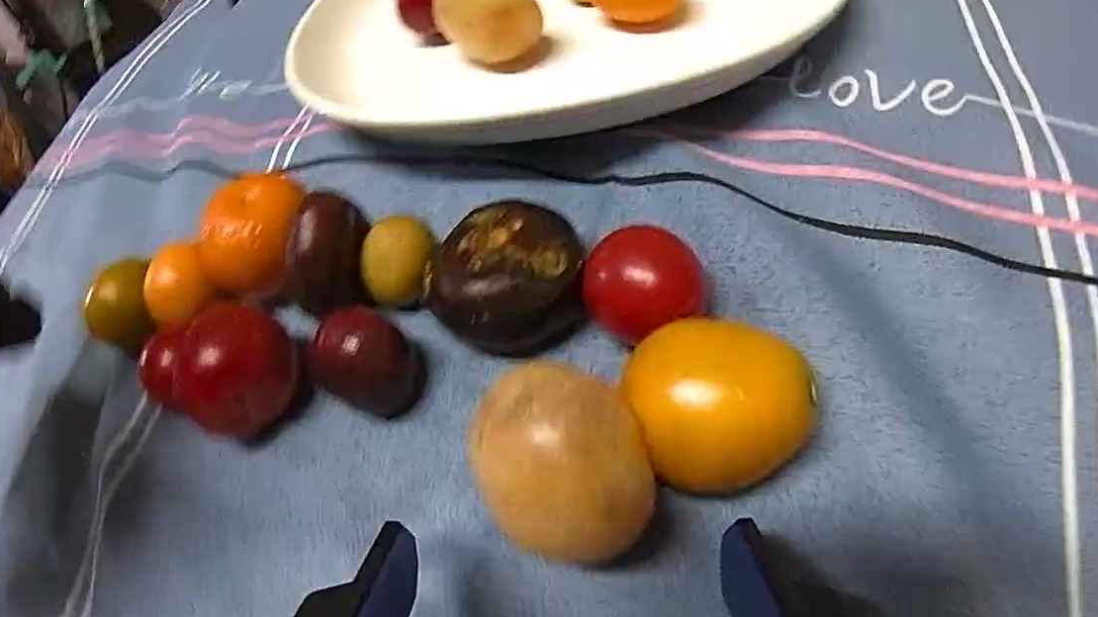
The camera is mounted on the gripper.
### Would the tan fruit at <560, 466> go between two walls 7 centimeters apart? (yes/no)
Yes

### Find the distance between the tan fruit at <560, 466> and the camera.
About 11.0 centimeters

